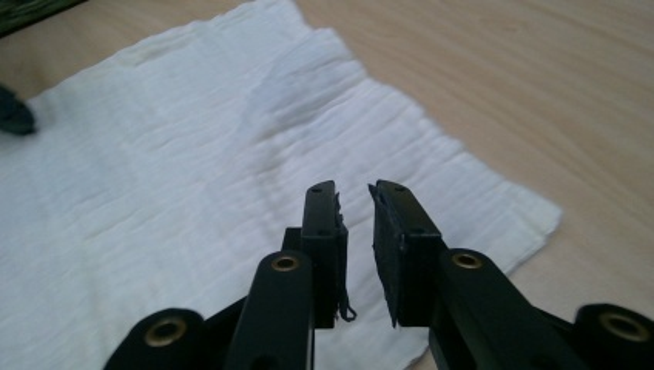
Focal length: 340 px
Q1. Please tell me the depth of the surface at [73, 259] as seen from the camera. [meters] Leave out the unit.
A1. 0.175

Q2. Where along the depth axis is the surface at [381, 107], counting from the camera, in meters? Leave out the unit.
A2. 0.216

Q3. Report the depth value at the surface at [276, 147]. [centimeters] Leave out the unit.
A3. 20.4

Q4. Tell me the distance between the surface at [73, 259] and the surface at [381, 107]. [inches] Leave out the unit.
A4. 7.7

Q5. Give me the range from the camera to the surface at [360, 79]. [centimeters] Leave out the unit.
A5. 23.0

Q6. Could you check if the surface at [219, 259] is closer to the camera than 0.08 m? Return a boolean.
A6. false

